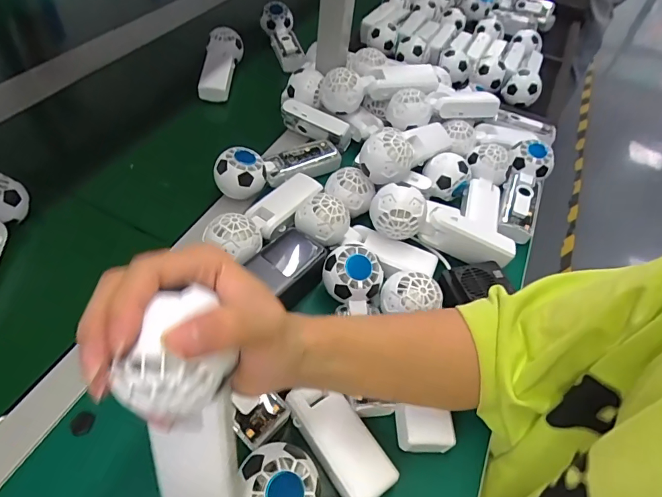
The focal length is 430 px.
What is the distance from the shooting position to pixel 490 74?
724 mm

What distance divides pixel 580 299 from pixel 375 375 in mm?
157

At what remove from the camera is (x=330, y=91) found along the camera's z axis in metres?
0.608

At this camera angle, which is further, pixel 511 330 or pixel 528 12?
pixel 528 12

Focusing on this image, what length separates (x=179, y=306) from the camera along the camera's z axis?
0.662 ft

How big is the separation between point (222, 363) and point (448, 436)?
0.794 feet

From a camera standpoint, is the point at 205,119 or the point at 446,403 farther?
the point at 205,119

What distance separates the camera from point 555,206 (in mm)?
1925

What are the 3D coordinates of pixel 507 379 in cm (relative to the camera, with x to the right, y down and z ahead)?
(13.8, 10.3, 33.3)

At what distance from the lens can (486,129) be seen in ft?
2.102

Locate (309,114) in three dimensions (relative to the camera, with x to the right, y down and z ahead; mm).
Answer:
(-31, -196, 621)

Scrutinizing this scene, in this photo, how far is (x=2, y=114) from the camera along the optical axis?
1.064 metres

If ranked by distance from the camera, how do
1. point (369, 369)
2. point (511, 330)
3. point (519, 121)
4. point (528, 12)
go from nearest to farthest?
point (369, 369) → point (511, 330) → point (519, 121) → point (528, 12)

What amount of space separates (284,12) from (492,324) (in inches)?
29.52

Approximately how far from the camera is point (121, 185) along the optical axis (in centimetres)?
55.1

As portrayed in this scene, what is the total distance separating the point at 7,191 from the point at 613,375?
59.4cm

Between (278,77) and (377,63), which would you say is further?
(278,77)

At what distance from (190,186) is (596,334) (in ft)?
1.649

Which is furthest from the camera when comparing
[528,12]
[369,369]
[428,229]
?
[528,12]

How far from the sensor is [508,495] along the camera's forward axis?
367 mm

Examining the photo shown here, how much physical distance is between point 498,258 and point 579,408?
0.690 feet

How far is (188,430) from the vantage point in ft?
0.773

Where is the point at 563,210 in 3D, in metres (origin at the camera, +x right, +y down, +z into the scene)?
(1.051, -0.171, 1.922)
